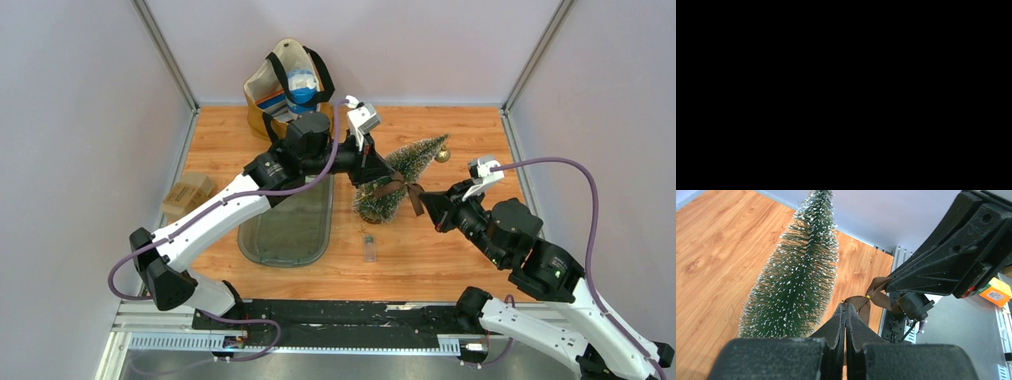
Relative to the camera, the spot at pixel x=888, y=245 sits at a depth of 74 centimetres.
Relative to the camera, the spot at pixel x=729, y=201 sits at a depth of 58 centimetres.
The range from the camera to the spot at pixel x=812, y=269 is 19 centimetres.
